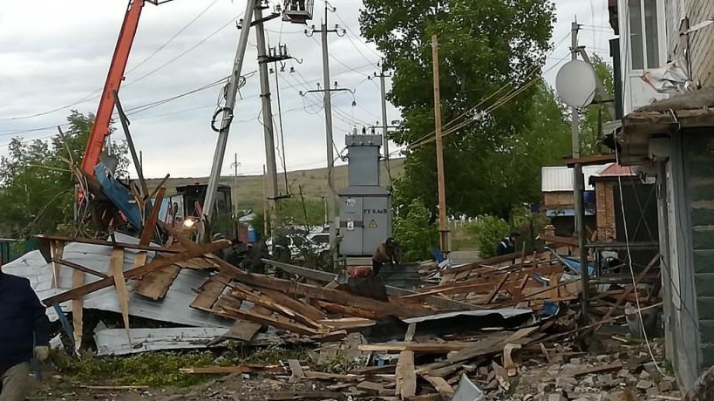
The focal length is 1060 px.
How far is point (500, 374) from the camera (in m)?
11.73
